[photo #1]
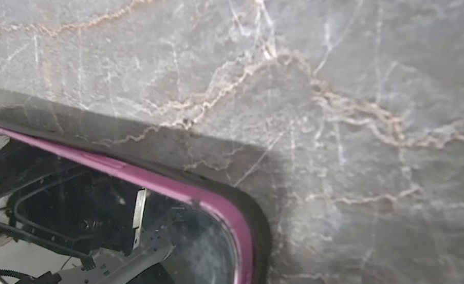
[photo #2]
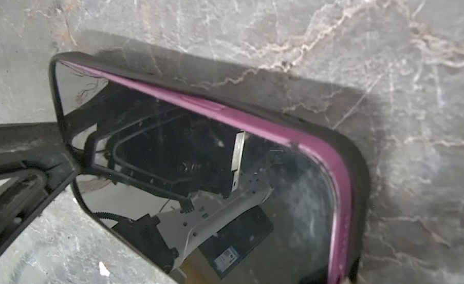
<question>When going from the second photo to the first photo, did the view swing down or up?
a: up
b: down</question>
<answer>a</answer>
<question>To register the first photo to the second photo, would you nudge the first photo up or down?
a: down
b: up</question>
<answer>b</answer>
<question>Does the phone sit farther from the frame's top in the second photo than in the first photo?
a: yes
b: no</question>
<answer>b</answer>
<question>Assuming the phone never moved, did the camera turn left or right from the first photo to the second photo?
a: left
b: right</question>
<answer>a</answer>
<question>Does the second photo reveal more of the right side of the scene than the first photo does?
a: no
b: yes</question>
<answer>a</answer>
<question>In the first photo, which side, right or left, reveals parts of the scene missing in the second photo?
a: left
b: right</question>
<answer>b</answer>
